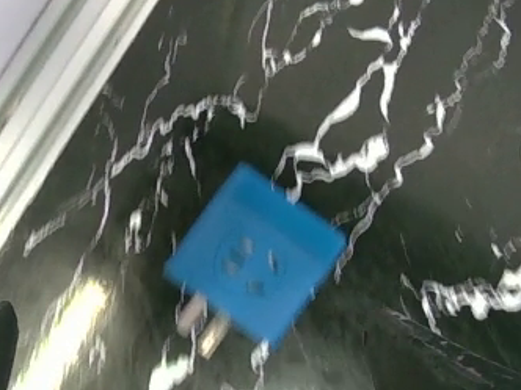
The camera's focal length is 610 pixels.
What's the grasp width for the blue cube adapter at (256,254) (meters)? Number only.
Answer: 0.060
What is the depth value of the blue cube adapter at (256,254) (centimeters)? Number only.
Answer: 26.6
